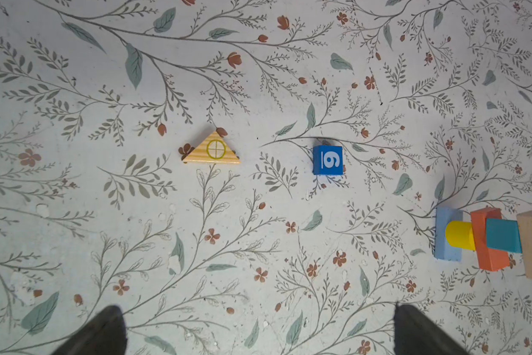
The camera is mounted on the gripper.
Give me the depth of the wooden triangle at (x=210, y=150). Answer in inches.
Approx. 11 inches

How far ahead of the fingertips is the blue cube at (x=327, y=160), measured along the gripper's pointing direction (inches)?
Approx. 8 inches

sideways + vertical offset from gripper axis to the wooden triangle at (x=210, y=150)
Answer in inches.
2 inches left / 1 inch down

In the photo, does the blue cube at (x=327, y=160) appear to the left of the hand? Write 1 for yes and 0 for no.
0

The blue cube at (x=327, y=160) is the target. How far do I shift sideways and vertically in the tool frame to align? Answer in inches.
3 inches right; 2 inches down

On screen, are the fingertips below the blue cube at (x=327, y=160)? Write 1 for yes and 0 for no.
1

